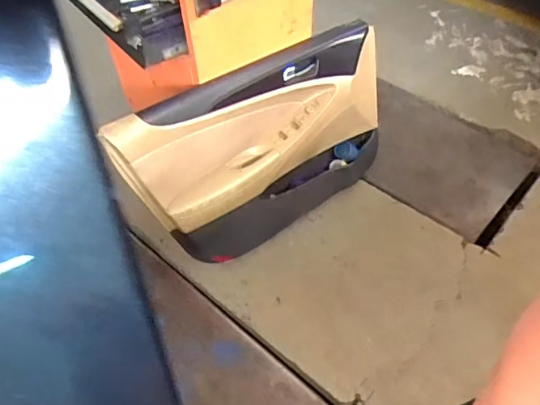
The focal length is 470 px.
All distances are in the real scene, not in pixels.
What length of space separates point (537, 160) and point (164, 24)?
6.488 ft

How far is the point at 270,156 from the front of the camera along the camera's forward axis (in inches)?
67.55

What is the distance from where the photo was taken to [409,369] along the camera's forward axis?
1.589m

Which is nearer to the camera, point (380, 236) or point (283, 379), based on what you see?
point (283, 379)

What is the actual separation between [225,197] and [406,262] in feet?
2.550

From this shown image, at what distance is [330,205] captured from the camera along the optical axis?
2.063m

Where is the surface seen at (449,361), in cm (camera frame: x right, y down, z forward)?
(60.9, 53.9, 160.2)

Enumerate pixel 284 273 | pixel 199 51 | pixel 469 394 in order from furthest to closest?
pixel 284 273 > pixel 469 394 > pixel 199 51

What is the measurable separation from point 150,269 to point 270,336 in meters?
0.509

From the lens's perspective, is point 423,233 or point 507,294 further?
point 423,233

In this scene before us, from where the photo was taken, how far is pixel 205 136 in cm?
149.0

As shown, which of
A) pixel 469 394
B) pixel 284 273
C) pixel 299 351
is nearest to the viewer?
pixel 469 394

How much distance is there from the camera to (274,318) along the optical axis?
1749 millimetres

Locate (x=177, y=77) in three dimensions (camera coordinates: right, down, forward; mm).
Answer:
(-283, -383, 1452)

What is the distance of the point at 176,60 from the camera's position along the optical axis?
1349 millimetres

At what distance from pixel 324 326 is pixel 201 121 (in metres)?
0.862

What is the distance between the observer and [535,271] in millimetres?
1841

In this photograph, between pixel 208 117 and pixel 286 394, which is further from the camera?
pixel 286 394

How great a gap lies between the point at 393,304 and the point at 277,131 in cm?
77.7

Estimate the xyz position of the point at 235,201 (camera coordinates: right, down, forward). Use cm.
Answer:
(-12.7, -0.4, 172.3)

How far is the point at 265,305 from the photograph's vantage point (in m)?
1.781

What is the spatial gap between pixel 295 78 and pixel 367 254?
30.39 inches

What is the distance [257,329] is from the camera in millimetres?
1718
